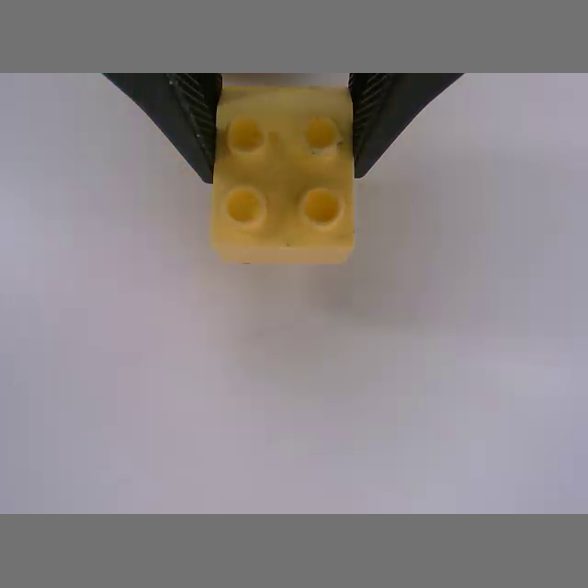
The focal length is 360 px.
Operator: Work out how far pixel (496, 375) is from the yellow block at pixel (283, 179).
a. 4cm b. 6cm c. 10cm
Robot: c. 10cm
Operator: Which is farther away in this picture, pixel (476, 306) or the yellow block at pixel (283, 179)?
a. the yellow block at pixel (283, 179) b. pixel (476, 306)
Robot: b. pixel (476, 306)
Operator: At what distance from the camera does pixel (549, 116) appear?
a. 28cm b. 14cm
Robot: b. 14cm
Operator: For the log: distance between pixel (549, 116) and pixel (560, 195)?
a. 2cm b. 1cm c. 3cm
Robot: c. 3cm
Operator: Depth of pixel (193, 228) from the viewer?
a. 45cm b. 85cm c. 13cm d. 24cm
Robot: c. 13cm
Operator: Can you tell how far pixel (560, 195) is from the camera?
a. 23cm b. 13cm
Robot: b. 13cm
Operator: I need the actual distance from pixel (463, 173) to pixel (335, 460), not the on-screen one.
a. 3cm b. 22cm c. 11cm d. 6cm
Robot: c. 11cm
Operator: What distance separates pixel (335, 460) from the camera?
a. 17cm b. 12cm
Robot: b. 12cm
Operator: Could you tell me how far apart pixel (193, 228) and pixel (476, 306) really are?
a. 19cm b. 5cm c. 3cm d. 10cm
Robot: d. 10cm
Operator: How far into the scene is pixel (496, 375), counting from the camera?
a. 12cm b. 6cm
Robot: a. 12cm
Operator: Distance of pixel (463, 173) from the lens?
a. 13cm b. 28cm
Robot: a. 13cm
